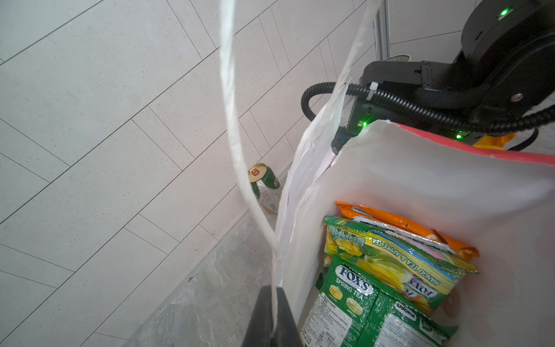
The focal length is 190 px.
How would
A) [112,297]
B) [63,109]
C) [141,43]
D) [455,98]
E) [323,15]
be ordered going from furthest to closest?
[323,15]
[112,297]
[141,43]
[63,109]
[455,98]

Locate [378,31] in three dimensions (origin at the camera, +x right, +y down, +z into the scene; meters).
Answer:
(0.377, -0.489, 0.662)

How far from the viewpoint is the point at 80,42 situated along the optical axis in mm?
297

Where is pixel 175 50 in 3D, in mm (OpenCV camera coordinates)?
(-176, -238, 366)

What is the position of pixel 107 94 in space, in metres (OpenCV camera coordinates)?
(-0.277, -0.144, 0.332)

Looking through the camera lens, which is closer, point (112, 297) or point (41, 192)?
point (41, 192)

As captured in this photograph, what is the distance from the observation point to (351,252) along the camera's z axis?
190mm

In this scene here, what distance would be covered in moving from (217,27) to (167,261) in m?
0.510

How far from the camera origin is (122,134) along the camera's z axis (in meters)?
0.361

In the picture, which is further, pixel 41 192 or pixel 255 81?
pixel 255 81

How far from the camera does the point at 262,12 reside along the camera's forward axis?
1.426 ft

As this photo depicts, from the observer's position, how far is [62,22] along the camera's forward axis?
0.281m

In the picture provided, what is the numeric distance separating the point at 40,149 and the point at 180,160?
0.209 m

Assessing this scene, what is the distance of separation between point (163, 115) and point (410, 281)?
0.451 m

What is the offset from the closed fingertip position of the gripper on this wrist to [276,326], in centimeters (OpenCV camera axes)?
(0.4, -0.7, -3.0)

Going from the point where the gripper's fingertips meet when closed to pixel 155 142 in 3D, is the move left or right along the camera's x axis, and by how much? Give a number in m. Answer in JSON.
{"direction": "left", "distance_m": 0.229}

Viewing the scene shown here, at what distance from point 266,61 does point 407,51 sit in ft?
1.730

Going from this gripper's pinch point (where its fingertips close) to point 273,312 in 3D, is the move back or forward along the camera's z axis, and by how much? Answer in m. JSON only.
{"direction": "back", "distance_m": 0.024}

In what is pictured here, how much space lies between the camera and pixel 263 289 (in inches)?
3.27

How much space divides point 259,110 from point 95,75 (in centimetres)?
32.0

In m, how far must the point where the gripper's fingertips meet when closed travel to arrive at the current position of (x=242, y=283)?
0.355

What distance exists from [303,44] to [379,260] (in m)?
0.541

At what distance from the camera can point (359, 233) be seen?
0.602 ft

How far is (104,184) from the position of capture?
36.8 cm

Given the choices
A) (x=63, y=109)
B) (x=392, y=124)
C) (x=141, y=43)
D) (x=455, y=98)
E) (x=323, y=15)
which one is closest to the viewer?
(x=392, y=124)

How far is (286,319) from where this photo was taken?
0.066 metres

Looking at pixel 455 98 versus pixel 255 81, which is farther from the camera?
pixel 255 81
